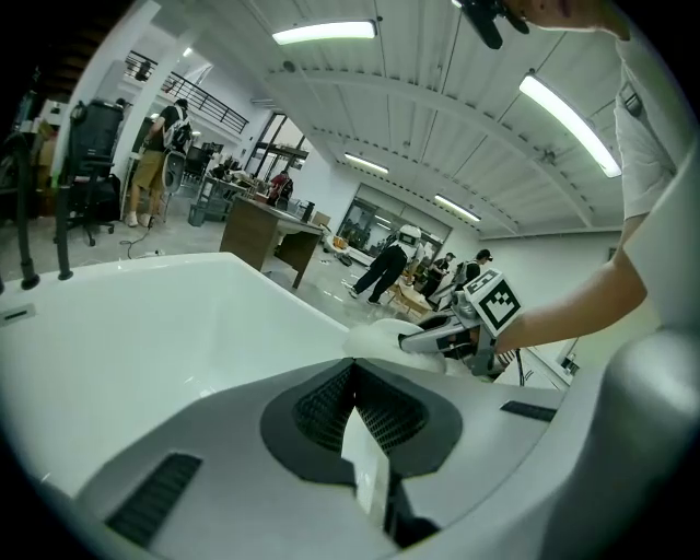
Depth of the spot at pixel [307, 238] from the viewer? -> 1.68 meters.
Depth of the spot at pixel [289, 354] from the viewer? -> 0.51 meters.
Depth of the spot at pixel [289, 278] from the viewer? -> 2.03 meters.
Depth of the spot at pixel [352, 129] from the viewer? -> 2.60 meters.
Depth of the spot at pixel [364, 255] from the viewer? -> 5.03 meters.
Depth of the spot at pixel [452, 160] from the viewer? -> 2.18 meters.
